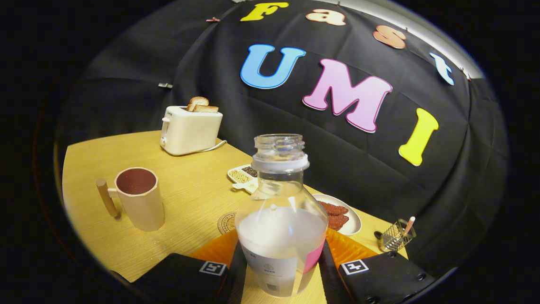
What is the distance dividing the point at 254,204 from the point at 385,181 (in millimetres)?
699

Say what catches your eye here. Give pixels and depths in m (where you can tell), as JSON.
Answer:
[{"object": "cup", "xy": [140, 198]}, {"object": "bottle", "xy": [280, 218], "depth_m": 0.081}, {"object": "wooden table", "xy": [185, 194], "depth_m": 0.323}, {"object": "small wire basket", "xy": [397, 235]}, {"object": "toaster", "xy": [189, 129], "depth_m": 0.467}, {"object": "round coaster", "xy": [226, 222], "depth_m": 0.275}]

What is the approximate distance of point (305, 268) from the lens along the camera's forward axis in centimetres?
7.9

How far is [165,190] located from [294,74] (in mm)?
700

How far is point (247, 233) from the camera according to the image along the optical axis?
0.083 m

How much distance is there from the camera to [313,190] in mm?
551

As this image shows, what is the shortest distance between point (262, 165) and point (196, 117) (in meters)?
0.473

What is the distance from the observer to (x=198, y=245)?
198mm

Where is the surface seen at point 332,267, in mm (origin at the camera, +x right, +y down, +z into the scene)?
(36, 79, 63)

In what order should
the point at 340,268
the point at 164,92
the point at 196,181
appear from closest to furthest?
the point at 340,268 → the point at 196,181 → the point at 164,92

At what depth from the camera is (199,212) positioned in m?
0.281

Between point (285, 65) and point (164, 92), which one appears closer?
point (285, 65)

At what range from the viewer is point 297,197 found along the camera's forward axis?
0.090 meters

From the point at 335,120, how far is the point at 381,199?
0.473 meters

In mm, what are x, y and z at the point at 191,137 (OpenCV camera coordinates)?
(-274, -60, 494)

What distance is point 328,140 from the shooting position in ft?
2.033

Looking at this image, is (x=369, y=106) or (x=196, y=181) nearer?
(x=196, y=181)

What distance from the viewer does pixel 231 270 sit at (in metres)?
0.064
